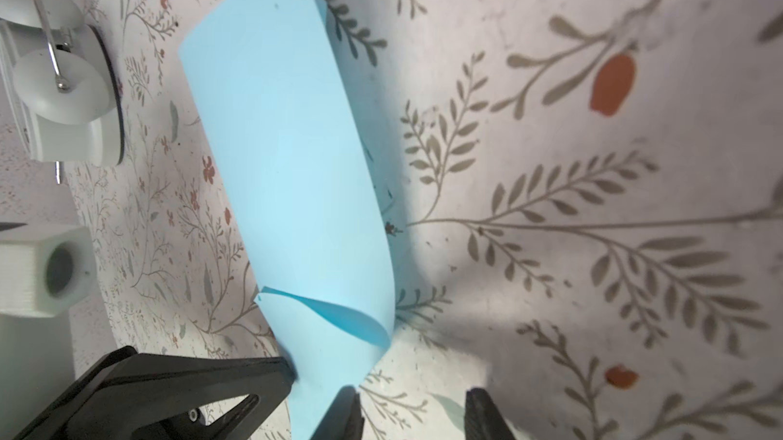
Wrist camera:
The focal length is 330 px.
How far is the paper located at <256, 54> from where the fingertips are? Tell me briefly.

My estimate: 125 mm.

